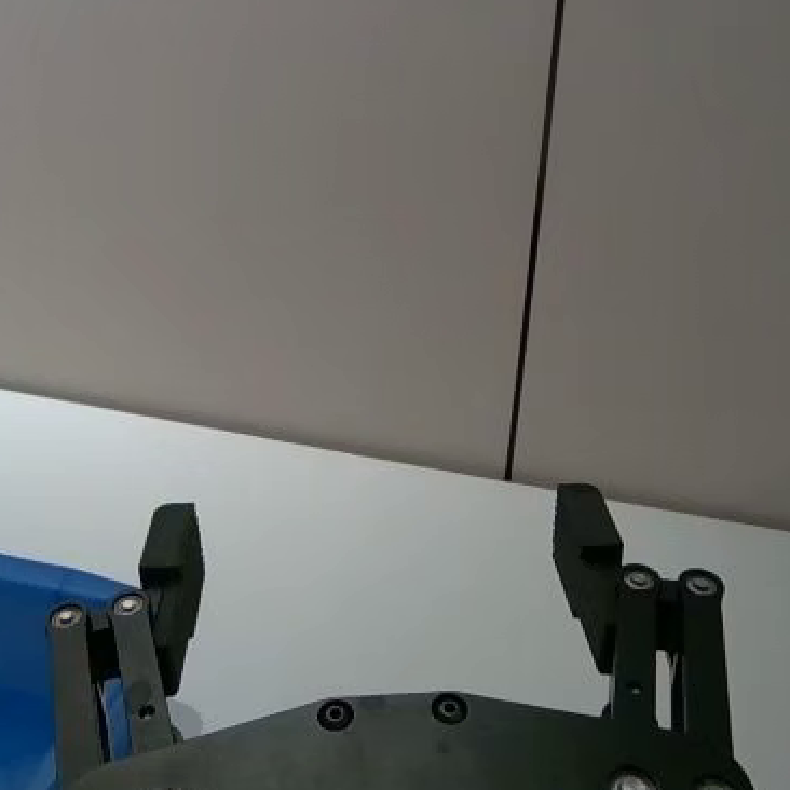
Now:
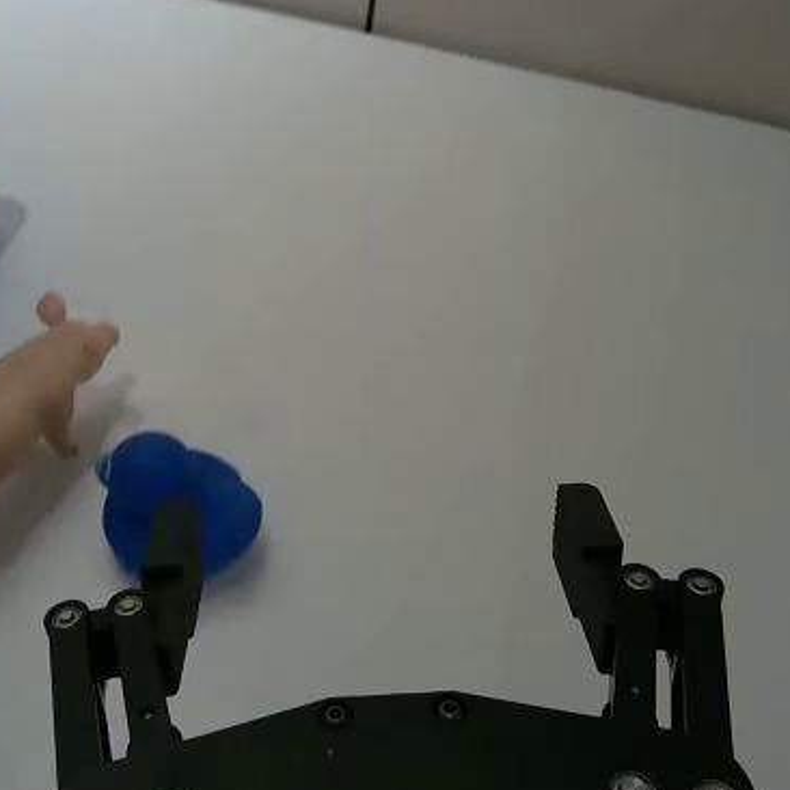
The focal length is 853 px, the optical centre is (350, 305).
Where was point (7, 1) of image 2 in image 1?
[174, 473]
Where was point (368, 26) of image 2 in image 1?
[507, 476]
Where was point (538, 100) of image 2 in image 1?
[690, 542]
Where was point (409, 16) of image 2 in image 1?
[547, 458]
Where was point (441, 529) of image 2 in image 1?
out of view
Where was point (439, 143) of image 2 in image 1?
hidden
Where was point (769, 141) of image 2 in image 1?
out of view
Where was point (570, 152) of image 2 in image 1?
[738, 604]
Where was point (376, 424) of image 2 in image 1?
out of view
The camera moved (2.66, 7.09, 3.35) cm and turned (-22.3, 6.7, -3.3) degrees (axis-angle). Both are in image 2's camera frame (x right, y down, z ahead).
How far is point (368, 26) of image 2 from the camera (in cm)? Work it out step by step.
In image 1: (507, 476)
Lens distortion: small
Corrected for the turn = (507, 476) rotated by (22.3, -6.7, 3.3) degrees = (404, 145)
Shift in y = 145 − 26 = 119 px
Pixels from centre = 145 − 305 = -160 px
Depth = (focal length × move down − pixels from centre × move ahead) ÷ shift = (853 × 7.09 − (-160) × 3.35) ÷ 119 = (6047.77 − (-536)) ÷ 119 = 6583.77 ÷ 119 = 55.3 cm
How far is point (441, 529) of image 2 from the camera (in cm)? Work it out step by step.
In image 1: out of view, so can't triangulate
Depth by eye ≈ 30.4 cm
